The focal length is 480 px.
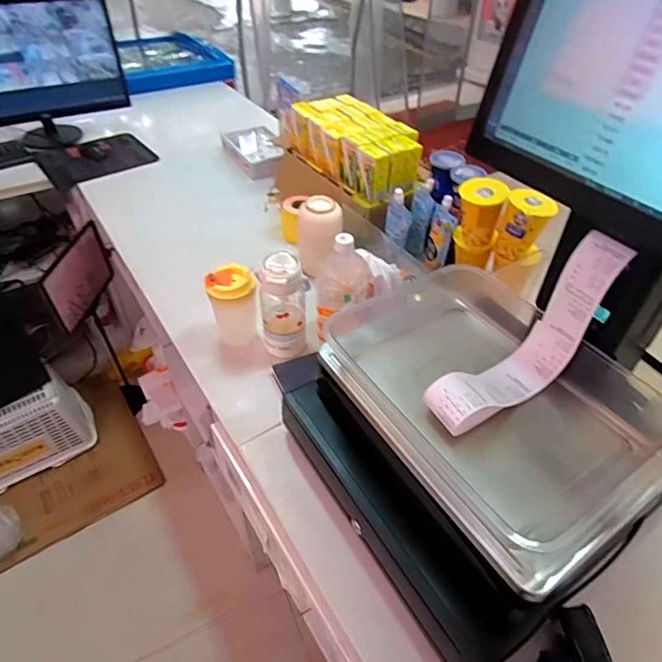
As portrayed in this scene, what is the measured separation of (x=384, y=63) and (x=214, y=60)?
112.6 cm

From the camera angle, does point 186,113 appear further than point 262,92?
No

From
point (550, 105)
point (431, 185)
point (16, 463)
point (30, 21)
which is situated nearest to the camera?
point (550, 105)

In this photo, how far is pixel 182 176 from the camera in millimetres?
1261

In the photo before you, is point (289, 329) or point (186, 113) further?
point (186, 113)

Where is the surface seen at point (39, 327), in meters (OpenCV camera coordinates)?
(-0.803, -0.011, 1.327)

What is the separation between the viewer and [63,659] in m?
1.207

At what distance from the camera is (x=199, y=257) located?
106.4cm

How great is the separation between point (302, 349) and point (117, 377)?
3.343 feet

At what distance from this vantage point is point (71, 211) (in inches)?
52.48

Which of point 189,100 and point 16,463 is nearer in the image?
point 16,463

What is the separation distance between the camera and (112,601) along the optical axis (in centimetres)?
130.8

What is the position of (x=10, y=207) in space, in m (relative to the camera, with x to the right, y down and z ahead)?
(-0.992, -0.382, 1.491)

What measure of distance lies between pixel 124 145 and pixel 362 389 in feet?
3.794

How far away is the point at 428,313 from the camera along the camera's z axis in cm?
70.3

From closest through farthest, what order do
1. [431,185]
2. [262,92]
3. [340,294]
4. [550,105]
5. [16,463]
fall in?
[550,105] → [340,294] → [431,185] → [16,463] → [262,92]

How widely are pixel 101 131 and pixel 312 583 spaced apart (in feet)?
4.620

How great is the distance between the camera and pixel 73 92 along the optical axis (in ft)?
4.341

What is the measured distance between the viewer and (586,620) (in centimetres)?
52.7

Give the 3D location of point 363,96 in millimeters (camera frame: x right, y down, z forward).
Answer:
(183, -1297, 2618)

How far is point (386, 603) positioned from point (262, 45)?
2.469 metres

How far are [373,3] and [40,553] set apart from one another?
2721 millimetres

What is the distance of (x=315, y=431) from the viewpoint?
2.105 feet
